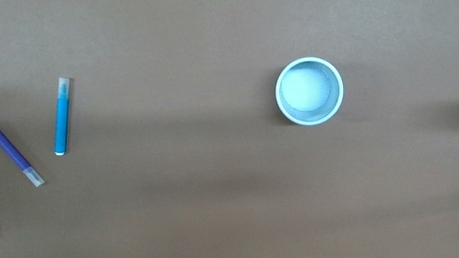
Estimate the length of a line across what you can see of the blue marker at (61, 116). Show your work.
Physical size: about 13.0 cm
Edge pixels: (60, 155), (64, 78)
Apparent size = sqrt((64 - 60)^2 + (155 - 78)^2) = 77 px
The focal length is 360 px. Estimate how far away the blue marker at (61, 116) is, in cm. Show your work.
Depth = focal length * physical size / apparent size = 360 * 13.0 / 77 = 60.8 cm
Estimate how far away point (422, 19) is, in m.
0.54
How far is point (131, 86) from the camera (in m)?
0.58
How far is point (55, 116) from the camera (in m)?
0.60
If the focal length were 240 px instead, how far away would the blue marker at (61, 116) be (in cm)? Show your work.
Depth = focal length * physical size / apparent size = 240 * 13.0 / 77 = 40.5 cm
